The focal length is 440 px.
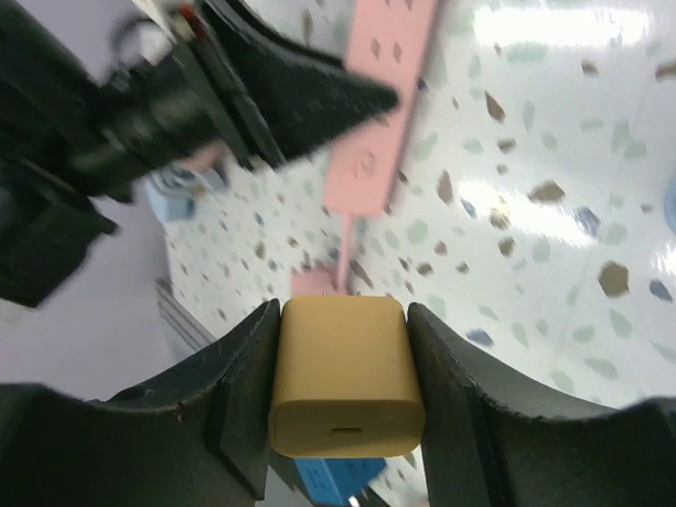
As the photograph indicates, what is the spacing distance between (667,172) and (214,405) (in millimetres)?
218

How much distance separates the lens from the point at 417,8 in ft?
0.833

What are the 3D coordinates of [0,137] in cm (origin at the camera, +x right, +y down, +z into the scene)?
(-17.8, -6.1, 23.3)

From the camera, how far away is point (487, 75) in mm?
245

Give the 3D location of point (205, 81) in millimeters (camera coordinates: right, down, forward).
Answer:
(-68, -89, 226)

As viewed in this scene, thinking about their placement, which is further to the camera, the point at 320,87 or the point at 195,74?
the point at 320,87

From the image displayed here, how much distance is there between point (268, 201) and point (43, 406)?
421 mm

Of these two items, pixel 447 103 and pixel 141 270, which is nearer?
pixel 447 103

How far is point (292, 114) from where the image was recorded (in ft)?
0.831

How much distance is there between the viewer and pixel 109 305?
73.7 cm

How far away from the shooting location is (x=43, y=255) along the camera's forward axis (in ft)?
0.856

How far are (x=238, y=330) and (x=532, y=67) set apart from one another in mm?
207

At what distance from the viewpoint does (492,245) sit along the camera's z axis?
0.270m

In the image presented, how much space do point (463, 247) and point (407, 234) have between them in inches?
1.89

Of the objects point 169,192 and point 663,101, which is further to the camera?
point 169,192

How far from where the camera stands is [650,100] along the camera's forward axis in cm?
19.1

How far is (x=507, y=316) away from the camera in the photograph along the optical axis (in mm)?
275

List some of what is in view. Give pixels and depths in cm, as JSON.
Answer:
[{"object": "yellow plug", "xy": [343, 375], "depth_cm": 11.3}]
